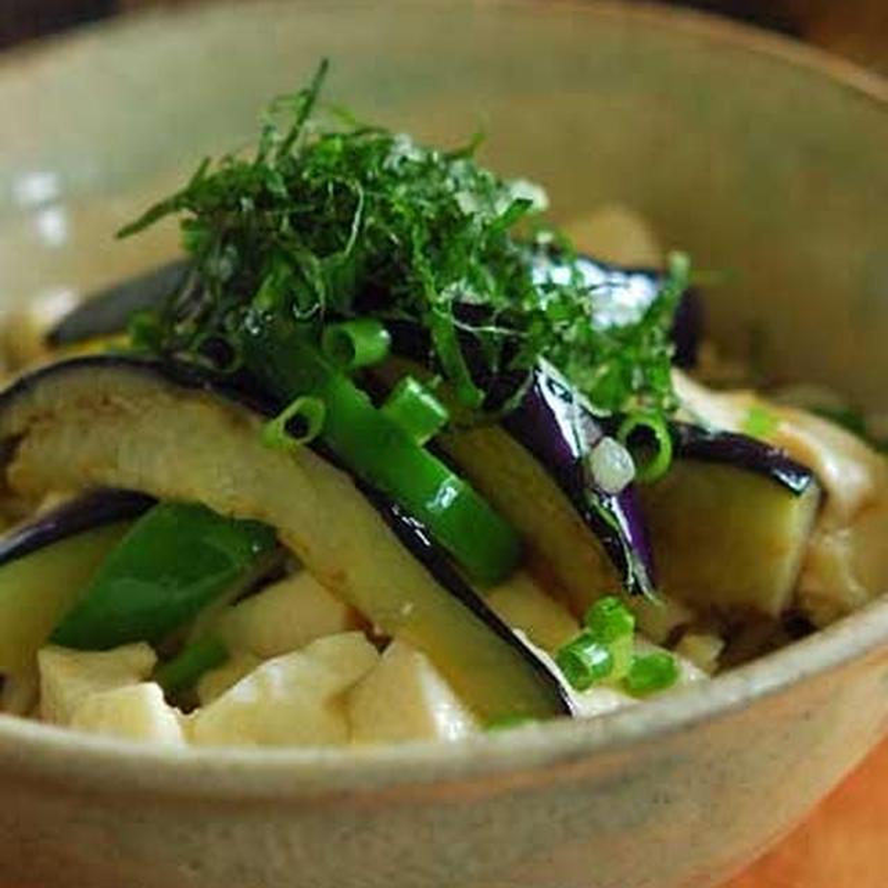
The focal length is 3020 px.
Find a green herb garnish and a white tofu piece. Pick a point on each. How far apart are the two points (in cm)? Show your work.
Green herb garnish: at (391, 262), depth ≈ 30.5 cm
White tofu piece: at (289, 698), depth ≈ 28.6 cm
Offset in the image plane ≈ 4.3 cm
Depth offset = 30.5 - 28.6 = 1.9 cm
Straight-line distance = √(offset in the image plane² + depth offset²) = √(4.3² + 1.9²) = 4.7 cm
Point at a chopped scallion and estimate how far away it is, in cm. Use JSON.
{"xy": [355, 343], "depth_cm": 29.8}
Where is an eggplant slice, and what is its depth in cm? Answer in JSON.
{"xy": [730, 522], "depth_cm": 30.3}
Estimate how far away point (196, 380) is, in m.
0.30
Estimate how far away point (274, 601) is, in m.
0.30
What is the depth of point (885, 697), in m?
0.29
